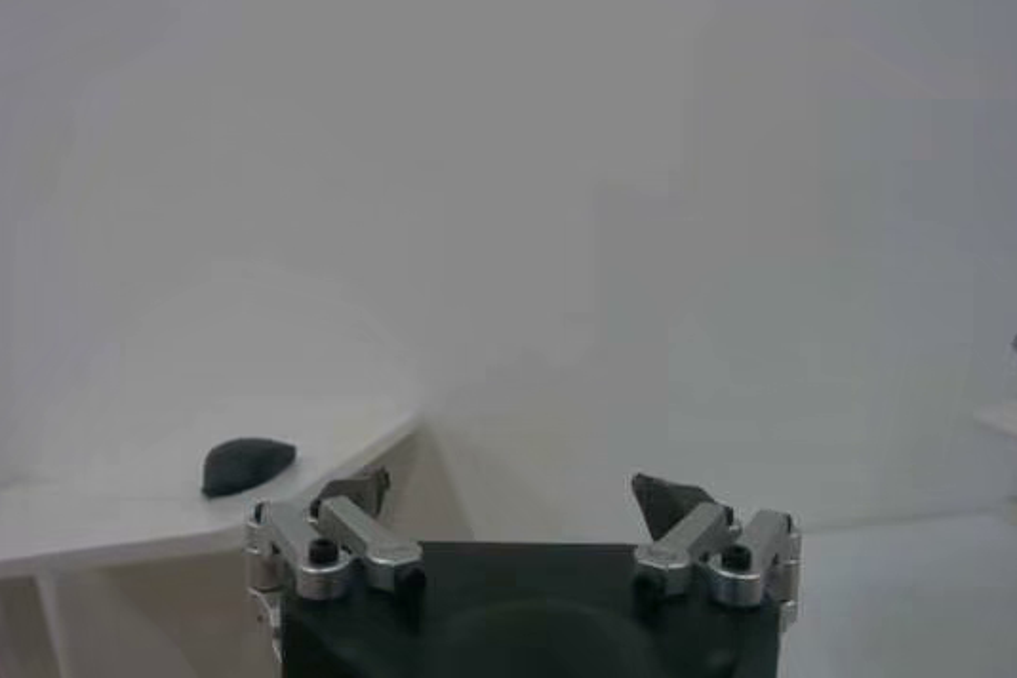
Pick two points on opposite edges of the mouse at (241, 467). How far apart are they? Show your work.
True size ≈ 7.1 cm
Endpoints: (204, 467), (286, 467)
Size in the image = 286 - 204 = 82 px
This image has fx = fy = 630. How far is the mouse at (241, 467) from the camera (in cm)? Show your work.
Distance = focal length × true size / size in the image = 630 × 7.1 / 82 = 54.5 cm
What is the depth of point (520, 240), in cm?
69.5
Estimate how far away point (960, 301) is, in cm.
61.0
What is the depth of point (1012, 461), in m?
0.615
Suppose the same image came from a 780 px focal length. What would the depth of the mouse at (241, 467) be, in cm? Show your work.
Distance = focal length × true size / size in the image = 780 × 7.1 / 82 = 67.5 cm
